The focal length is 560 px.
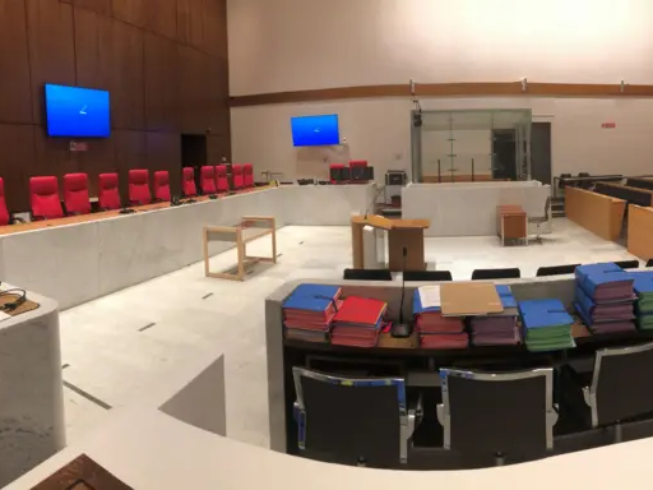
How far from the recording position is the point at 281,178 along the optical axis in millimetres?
14851

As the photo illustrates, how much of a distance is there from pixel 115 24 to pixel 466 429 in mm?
10329

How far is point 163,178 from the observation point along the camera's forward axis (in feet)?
30.5

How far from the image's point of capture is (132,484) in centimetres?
109

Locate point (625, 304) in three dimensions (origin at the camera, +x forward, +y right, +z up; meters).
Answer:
(2.87, 1.55, -0.31)

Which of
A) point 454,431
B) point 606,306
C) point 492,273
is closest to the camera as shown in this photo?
point 454,431

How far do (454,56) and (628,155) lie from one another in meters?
5.11

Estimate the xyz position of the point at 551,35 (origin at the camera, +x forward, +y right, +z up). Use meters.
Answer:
(13.34, 5.41, 5.05)

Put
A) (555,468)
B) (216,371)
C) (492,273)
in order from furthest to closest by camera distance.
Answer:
(492,273) > (216,371) > (555,468)

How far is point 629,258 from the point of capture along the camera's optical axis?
26.3 ft

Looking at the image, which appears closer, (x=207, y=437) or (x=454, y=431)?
(x=207, y=437)

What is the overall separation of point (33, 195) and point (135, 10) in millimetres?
5636

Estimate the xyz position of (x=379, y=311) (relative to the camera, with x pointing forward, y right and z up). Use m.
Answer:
(2.85, 0.27, -0.34)

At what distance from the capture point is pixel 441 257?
840cm

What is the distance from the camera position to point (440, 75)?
13.6 m

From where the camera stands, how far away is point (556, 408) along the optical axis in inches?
102

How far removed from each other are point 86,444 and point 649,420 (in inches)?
120

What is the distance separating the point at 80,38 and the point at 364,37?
269 inches

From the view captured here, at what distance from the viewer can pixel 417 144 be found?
11.6 m

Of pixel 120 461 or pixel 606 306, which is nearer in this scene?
pixel 120 461

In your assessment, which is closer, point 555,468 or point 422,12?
point 555,468

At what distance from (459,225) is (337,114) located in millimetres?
5311

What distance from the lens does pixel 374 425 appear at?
7.79 feet
